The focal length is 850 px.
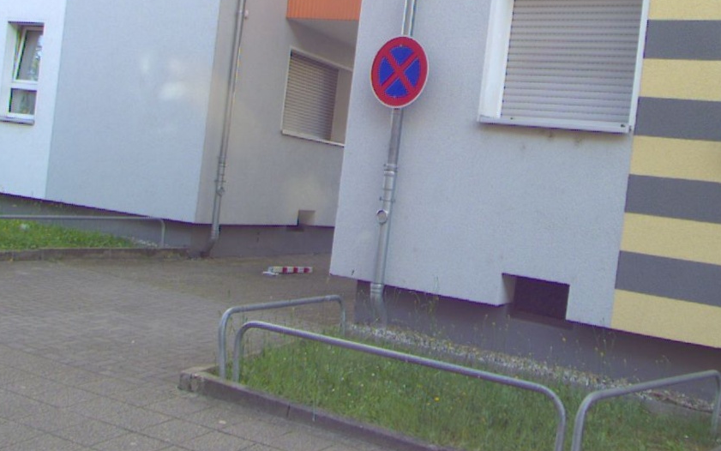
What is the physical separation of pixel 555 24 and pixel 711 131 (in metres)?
1.66

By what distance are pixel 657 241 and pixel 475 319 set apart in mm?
1662

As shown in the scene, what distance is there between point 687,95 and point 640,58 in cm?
44

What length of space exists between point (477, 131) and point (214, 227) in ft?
20.1

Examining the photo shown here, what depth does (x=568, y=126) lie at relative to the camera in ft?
22.3

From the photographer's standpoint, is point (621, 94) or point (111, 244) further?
point (111, 244)

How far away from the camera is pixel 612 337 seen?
249 inches

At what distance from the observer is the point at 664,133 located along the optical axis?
6.07m

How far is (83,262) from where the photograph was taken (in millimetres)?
10595

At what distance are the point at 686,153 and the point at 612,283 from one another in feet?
3.49

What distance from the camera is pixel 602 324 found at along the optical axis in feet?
20.6

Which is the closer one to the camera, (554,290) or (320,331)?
(554,290)

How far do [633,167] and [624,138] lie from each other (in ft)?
0.71

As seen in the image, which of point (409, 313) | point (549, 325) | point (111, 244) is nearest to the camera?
point (549, 325)

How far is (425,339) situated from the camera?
7.13 m

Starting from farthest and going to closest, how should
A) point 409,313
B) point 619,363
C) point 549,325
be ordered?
point 409,313 → point 549,325 → point 619,363

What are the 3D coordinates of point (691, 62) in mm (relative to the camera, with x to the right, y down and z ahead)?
(2383, -1130, 5936)

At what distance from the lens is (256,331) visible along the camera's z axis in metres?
7.58

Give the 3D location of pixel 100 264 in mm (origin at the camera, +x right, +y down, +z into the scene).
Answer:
(-3191, 463, 10663)

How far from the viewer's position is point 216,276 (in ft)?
35.3

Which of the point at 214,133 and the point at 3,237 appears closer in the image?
the point at 3,237

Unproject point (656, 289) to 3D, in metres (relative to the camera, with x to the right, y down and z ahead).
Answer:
(2.16, 0.45, 6.05)

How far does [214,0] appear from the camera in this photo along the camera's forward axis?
11.9 m
